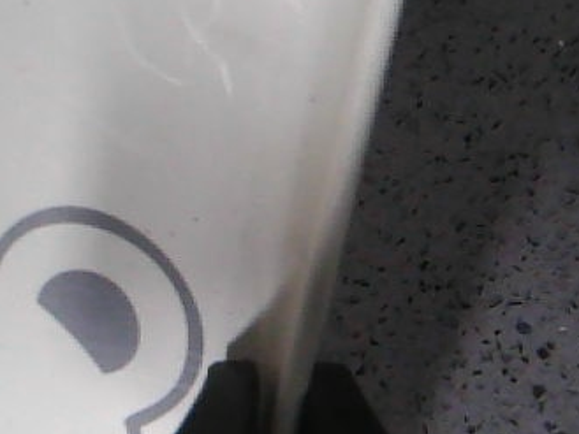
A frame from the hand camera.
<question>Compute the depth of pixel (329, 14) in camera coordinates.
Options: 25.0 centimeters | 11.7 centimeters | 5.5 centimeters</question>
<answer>11.7 centimeters</answer>
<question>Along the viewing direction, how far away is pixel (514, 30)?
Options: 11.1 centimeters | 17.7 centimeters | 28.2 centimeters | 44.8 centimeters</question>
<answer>17.7 centimeters</answer>
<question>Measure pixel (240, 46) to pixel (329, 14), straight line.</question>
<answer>1.3 centimeters.</answer>
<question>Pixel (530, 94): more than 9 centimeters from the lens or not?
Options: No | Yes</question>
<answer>Yes</answer>
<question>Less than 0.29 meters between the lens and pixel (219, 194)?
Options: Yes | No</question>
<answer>Yes</answer>
